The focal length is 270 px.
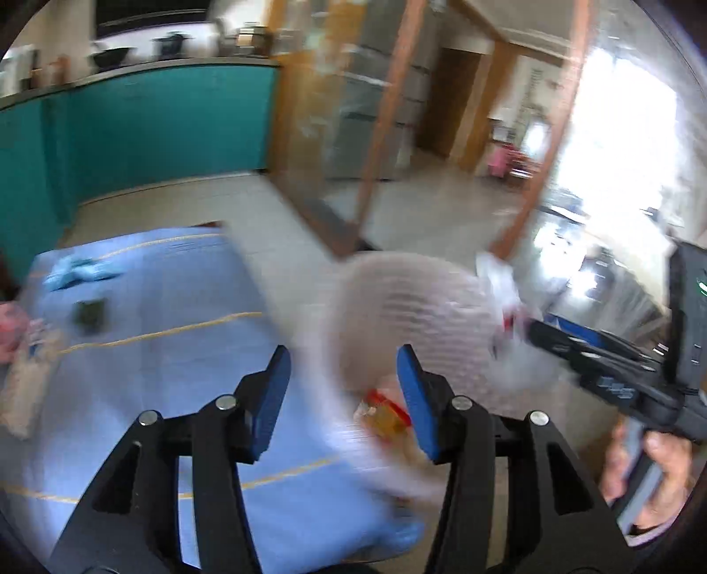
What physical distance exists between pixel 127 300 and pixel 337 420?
0.265 m

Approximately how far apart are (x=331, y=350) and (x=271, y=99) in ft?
5.695

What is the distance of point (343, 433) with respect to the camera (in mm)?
147

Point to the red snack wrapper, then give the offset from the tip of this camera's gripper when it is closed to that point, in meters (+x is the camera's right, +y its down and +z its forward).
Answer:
[384,410], offset (0.048, 0.110, 0.153)

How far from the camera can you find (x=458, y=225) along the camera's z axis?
6.053ft

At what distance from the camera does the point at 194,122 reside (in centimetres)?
121.4

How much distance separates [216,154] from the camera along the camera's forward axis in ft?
4.705

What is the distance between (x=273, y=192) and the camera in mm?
1531

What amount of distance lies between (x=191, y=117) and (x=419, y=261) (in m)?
1.600

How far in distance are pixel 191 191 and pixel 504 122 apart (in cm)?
438.7

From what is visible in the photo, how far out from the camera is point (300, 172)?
1.288m

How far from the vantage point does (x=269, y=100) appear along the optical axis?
136.8cm

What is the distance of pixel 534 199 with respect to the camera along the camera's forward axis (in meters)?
0.423

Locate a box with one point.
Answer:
[26,379]

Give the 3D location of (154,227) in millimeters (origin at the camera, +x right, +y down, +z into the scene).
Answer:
(-904, -272, 1059)

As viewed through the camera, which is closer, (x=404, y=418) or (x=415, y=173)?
(x=404, y=418)

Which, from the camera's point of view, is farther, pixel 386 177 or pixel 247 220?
pixel 386 177

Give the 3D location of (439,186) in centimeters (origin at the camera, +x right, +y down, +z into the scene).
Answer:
(99.8, -100.2, 255.0)

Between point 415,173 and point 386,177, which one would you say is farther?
point 415,173

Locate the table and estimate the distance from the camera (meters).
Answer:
(185, 300), 0.260 meters
